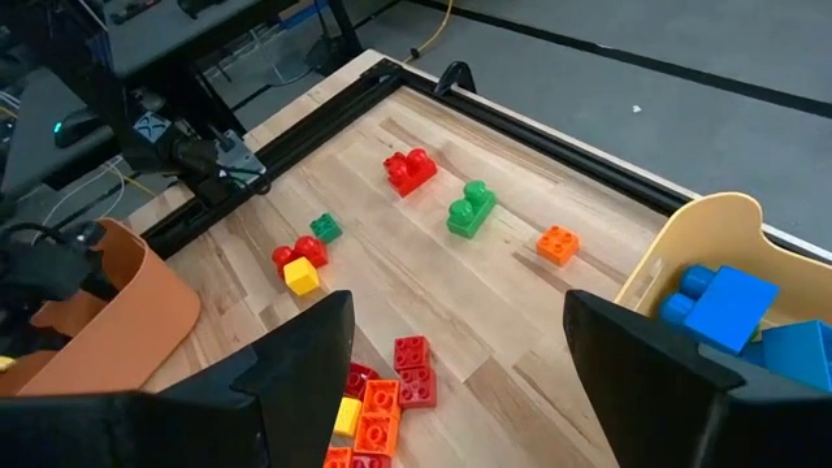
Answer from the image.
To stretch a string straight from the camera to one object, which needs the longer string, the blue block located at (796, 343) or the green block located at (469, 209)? the green block
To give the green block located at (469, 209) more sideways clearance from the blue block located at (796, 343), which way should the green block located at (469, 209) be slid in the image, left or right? left
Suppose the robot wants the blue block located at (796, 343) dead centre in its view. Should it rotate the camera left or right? right
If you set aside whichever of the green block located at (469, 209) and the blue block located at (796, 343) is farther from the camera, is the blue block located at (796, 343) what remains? yes
